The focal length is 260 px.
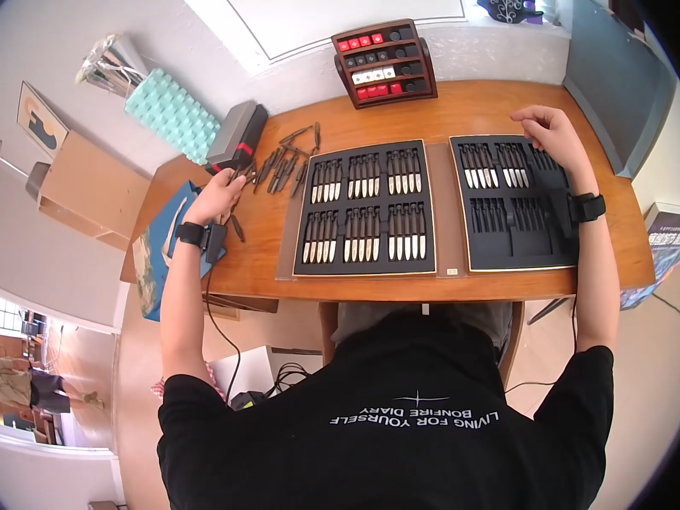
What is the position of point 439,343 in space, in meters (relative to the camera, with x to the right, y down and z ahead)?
(0.165, 0.144, 0.391)

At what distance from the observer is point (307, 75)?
0.54m

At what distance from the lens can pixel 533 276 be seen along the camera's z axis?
0.30 metres

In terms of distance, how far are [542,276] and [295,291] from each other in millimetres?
399

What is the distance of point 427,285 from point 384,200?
151 millimetres

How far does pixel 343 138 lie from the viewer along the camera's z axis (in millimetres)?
510

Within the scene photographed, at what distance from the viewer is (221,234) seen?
1.399 feet

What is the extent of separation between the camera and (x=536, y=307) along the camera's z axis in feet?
2.84

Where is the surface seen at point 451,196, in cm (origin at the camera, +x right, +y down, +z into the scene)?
(18.4, -9.4, 39.1)

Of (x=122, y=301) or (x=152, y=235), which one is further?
(x=122, y=301)

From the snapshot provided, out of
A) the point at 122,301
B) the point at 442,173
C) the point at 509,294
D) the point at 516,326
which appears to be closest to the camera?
the point at 509,294

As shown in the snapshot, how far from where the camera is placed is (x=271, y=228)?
0.51 m

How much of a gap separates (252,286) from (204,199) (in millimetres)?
187

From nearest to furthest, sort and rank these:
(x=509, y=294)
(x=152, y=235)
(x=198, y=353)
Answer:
(x=509, y=294), (x=198, y=353), (x=152, y=235)

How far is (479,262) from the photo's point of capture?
12.74 inches

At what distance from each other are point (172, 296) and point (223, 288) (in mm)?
151

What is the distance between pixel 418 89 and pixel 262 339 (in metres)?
1.30

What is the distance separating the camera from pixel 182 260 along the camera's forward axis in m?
0.37

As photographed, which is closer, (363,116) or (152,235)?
(363,116)

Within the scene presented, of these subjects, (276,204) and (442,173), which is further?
(276,204)

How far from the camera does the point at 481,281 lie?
0.33m

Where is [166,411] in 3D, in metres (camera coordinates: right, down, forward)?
(-0.209, 0.196, 0.226)

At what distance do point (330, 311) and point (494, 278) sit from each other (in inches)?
15.86
